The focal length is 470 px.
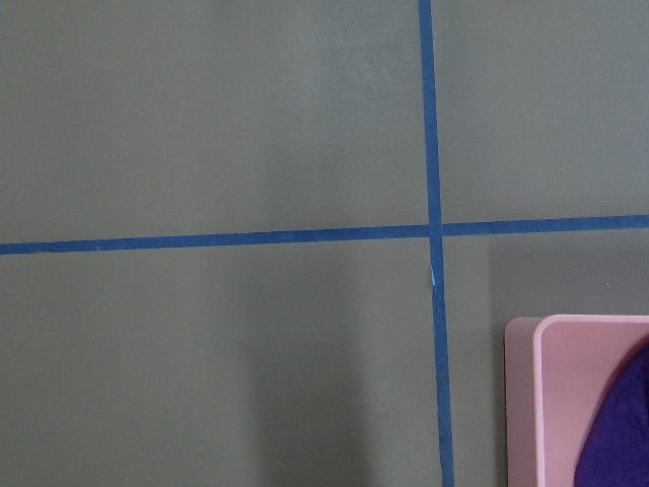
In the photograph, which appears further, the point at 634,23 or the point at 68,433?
the point at 68,433

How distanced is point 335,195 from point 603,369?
248 millimetres

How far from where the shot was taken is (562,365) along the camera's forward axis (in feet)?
1.177

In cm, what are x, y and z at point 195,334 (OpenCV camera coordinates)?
(-10.9, 7.8, 39.4)

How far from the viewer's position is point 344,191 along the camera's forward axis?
389 millimetres

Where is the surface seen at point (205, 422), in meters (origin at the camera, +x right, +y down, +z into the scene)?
(-0.099, 0.150, 0.388)

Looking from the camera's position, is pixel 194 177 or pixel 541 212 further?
pixel 194 177

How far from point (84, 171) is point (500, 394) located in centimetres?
39.7

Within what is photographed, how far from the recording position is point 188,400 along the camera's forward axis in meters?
0.391

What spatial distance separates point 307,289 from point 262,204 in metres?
0.082

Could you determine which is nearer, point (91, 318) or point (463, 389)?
point (463, 389)

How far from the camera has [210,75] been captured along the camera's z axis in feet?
1.339

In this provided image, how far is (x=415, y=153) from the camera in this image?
384 mm

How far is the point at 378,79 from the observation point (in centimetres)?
39.1

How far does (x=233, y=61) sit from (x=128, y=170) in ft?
0.436

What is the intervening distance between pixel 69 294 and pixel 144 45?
23.1 cm

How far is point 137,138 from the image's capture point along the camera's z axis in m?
0.411

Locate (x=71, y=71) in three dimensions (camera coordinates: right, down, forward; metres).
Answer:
(-0.230, -0.154, 0.423)

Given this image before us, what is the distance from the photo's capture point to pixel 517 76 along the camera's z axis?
14.92 inches

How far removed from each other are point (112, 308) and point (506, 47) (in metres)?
0.397

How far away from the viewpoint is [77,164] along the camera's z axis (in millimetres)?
416
